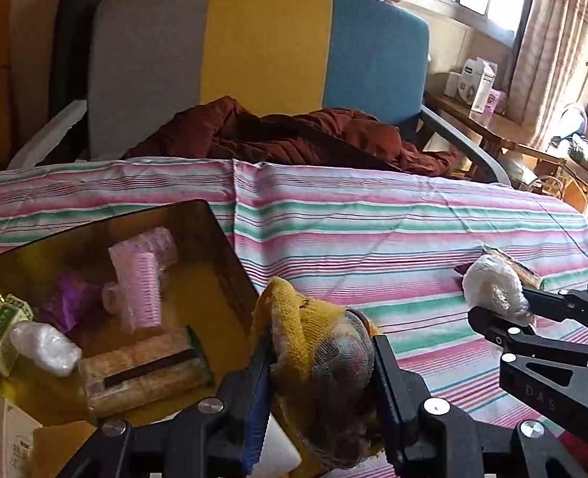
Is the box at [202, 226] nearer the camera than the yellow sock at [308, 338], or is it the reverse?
yellow sock
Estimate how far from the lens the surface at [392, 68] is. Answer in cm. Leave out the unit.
95.9
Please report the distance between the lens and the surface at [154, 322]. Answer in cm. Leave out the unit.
24.3
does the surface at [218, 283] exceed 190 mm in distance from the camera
yes
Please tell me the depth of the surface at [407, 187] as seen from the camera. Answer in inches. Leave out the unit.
20.9
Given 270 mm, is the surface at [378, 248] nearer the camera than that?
no
